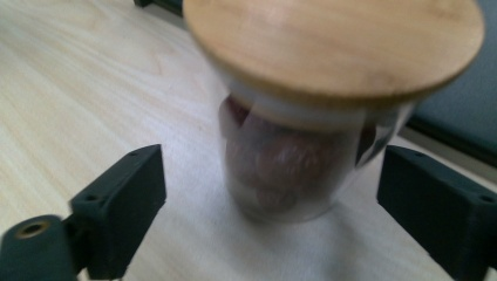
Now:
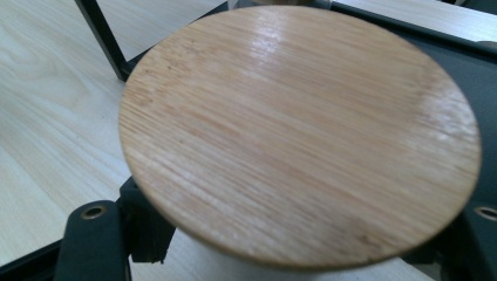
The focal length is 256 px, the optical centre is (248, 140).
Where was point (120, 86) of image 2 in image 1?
[137, 11]
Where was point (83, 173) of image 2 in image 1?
[109, 83]
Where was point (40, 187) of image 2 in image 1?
[67, 95]
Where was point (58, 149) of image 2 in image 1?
[81, 63]
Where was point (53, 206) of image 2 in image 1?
[82, 110]
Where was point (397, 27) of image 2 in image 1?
out of view
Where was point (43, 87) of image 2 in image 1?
[59, 11]
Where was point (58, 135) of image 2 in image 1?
[79, 52]
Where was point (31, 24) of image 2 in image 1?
out of view
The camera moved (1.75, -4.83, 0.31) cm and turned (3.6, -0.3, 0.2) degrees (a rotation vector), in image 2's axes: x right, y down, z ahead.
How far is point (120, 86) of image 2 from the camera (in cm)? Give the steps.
Match in image 1: (137, 11)
Lens distortion: small
Corrected for the turn = (137, 11) rotated by (-3.6, 0.3, -0.2) degrees = (141, 31)
Disparity in y = 31 - 86 = -55 px
Pixels from centre = 31 - 140 = -109 px
Depth = (focal length * move down - pixels from centre * move ahead) / disparity = (256 * (-4.83) - (-109) * 0.31) / (-55) = (-1236.48 - (-33.79)) / (-55) = -1202.69 / (-55) = 21.9 cm
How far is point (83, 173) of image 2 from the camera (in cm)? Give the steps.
Match in image 1: (109, 83)
Lens distortion: small
Corrected for the turn = (109, 83) rotated by (-3.6, 0.3, -0.2) degrees = (112, 100)
Disparity in y = 100 - 173 = -73 px
Pixels from centre = 100 - 140 = -40 px
Depth = (focal length * move down - pixels from centre * move ahead) / disparity = (256 * (-4.83) - (-40) * 0.31) / (-73) = (-1236.48 - (-12.4)) / (-73) = -1224.08 / (-73) = 16.8 cm
